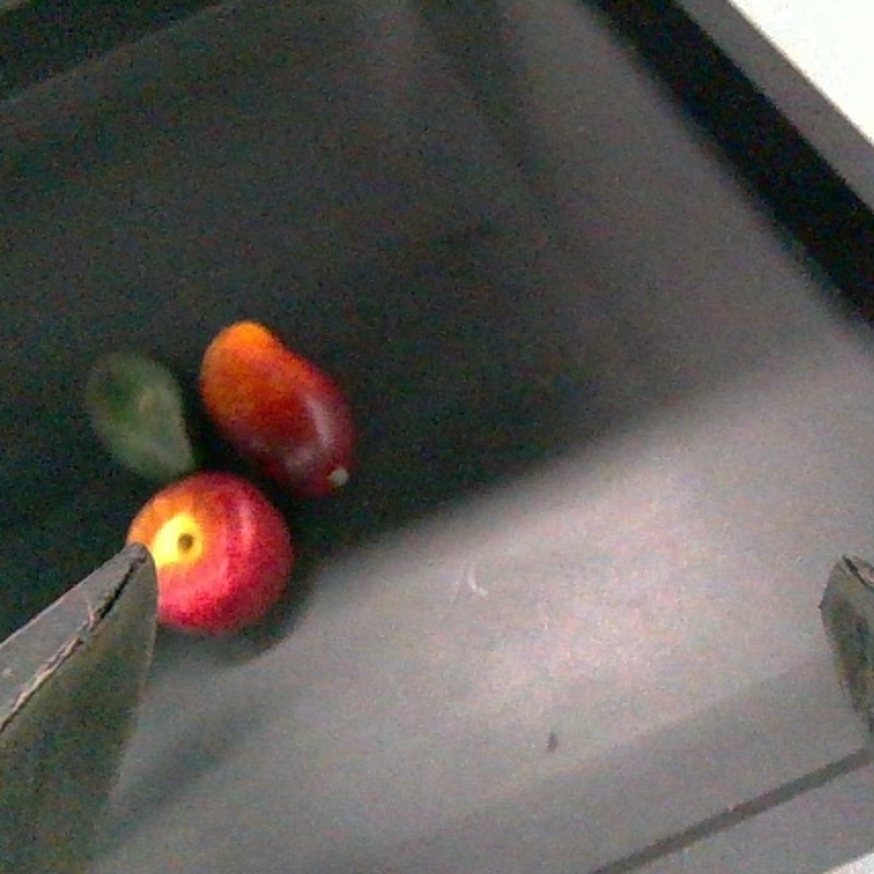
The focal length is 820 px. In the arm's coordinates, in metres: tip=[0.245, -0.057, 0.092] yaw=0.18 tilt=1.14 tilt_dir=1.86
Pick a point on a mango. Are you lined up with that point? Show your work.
Mango: pixel (276, 405)
Where the gripper would land if lowered straight down: (590, 849)
Offset right in the image ≈ -0.140 m
Offset up in the image ≈ 0.199 m
Image right, in the arm's axes = (cos(yaw), sin(yaw)) = (cos(0.18), sin(0.18)) = (0.984, 0.179)
Image up, in the arm's axes = (-sin(yaw), cos(yaw)) = (-0.179, 0.984)
Move = offset right × image right + offset up × image up = -0.140 × (0.984, 0.179) + 0.199 × (-0.179, 0.984) = (-0.173, 0.171) m
Target = tip + move = (0.245, -0.057) + (-0.173, 0.171) = (0.072, 0.114) m
Length of the move = √((-0.173)² + 0.171²) = 0.243 m
Lined up (within 0.02 m)? 0.243 ≥ 0.02, so no
